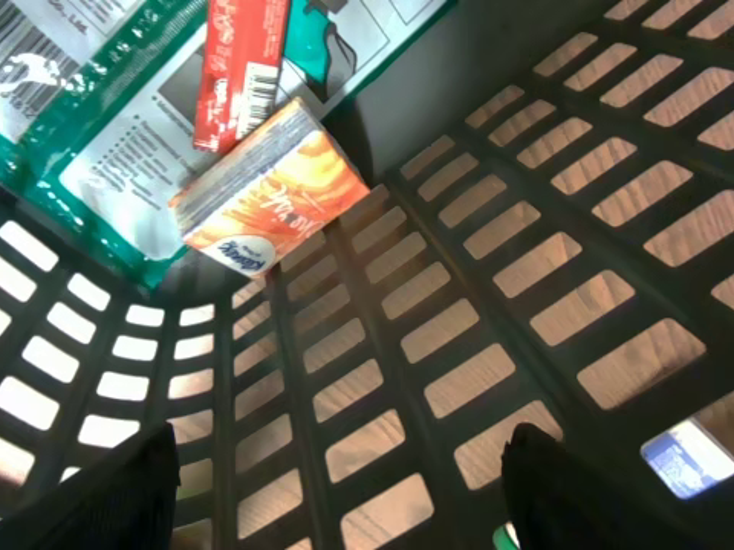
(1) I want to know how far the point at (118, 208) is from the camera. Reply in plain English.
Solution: From where the picture was taken, the point at (118, 208) is about 8.6 in away.
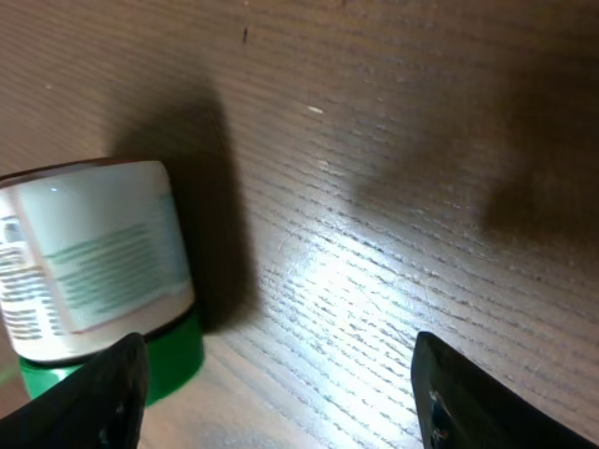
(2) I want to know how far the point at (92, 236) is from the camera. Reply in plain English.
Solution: From where the picture was taken, the point at (92, 236) is about 4.7 in away.
